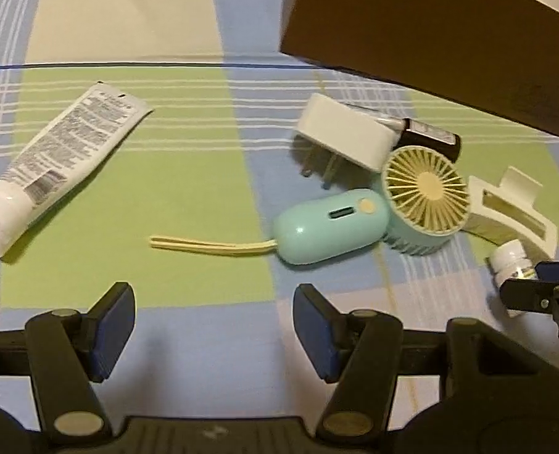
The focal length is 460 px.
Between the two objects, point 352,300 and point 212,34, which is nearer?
point 352,300

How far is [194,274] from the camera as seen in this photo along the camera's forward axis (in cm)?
24.4

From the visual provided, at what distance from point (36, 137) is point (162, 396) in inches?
6.43

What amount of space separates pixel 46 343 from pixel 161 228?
170 mm

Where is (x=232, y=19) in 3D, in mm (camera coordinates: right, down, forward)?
(-34, -166, 340)

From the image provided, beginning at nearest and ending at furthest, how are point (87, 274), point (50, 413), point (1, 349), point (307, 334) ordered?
point (50, 413) → point (1, 349) → point (307, 334) → point (87, 274)

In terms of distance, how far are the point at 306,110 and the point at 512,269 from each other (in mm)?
169

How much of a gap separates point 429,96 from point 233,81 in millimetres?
167

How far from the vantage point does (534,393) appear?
6.8cm

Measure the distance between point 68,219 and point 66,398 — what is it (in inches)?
7.56

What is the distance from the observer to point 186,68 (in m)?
0.306

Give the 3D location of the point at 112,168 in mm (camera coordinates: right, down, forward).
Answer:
(-98, -34, 258)

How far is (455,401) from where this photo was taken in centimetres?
6.8

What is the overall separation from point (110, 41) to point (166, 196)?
0.136 meters

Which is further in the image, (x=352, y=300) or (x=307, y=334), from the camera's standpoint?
(x=352, y=300)

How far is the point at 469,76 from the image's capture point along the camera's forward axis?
1.107 feet

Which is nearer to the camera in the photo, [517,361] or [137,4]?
[517,361]

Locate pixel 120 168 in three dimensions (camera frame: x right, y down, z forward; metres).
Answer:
(-0.094, -0.034, 0.259)

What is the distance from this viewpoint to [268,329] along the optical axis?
0.241 metres

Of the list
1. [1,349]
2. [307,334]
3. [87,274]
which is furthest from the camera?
[87,274]

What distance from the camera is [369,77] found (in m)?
0.351

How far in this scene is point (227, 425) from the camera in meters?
0.063

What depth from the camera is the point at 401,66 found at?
337 millimetres
